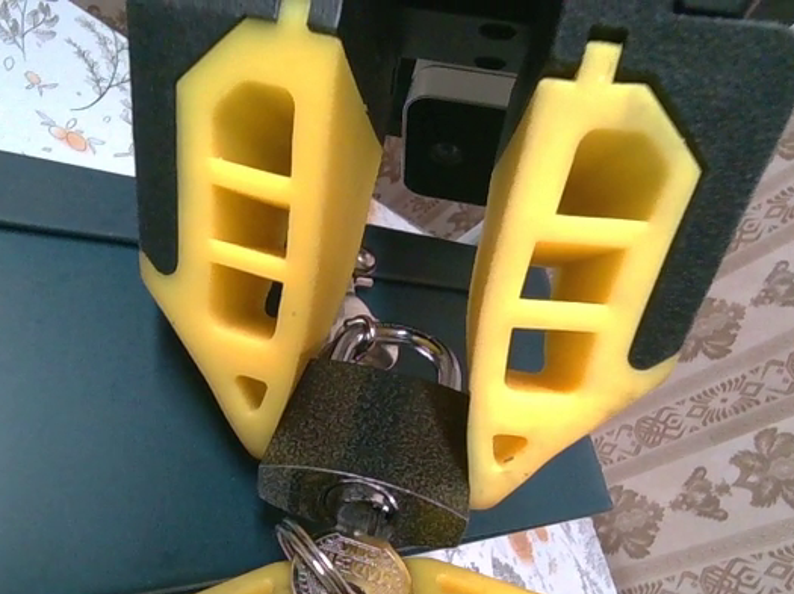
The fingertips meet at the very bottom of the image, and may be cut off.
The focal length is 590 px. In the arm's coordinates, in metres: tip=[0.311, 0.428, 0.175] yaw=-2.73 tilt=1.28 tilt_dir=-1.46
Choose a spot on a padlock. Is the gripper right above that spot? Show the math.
Padlock: at (366, 452)
Going straight down, the gripper lands at: (356, 587)
Error right in the picture ≈ -0.013 m
Error up in the picture ≈ 0.012 m
Picture right, in the arm's axes = (cos(yaw), sin(yaw)) = (cos(-2.73), sin(-2.73)) = (-0.916, -0.400)
Picture up, in the arm's axes = (-sin(yaw), cos(yaw)) = (0.400, -0.916)
Move = error right · picture right + error up · picture up = -0.013 · (-0.916, -0.400) + 0.012 · (0.400, -0.916) = (0.017, -0.006) m
New position = tip + move = (0.311, 0.428) + (0.017, -0.006) = (0.328, 0.422) m
Distance to move = √(0.017² + (-0.006)²) = 0.018 m
Lined up (within 0.02 m)? 0.018 < 0.02, so yes
